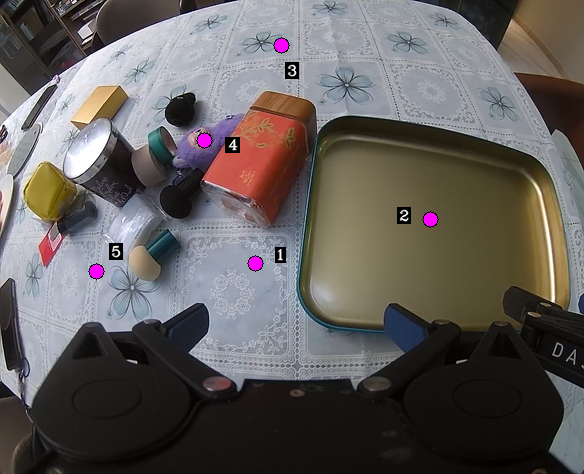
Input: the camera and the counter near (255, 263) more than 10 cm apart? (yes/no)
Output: Yes
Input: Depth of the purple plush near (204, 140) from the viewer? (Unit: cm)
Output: 26.7 cm
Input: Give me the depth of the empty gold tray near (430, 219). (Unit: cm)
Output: 25.5 cm
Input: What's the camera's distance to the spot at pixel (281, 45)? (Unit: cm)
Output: 36.0 cm
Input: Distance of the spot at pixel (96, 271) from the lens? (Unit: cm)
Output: 27.4 cm
